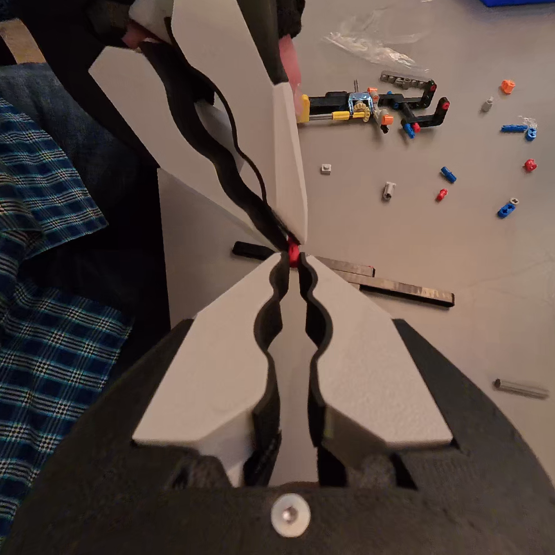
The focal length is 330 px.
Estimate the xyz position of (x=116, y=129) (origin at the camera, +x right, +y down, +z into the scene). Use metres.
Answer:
(-0.064, -0.059, 0.139)

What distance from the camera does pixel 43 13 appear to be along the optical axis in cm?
12.2

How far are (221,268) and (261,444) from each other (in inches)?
6.86

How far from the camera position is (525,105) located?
33.9 cm

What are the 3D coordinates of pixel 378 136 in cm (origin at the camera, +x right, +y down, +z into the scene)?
(9.8, -13.4, 31.2)

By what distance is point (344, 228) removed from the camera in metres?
0.26

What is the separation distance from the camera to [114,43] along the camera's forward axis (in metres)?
0.13

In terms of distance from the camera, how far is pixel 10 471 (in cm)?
20.6

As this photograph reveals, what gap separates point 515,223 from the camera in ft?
0.86

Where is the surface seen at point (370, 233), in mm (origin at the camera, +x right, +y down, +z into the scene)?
(75, -34, 256)

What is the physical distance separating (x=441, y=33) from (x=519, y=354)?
411 millimetres

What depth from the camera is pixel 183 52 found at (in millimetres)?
118

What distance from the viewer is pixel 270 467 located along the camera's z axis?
17.5 centimetres

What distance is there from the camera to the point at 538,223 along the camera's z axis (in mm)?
261

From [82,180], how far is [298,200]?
0.29 meters

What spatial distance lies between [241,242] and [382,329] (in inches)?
6.58
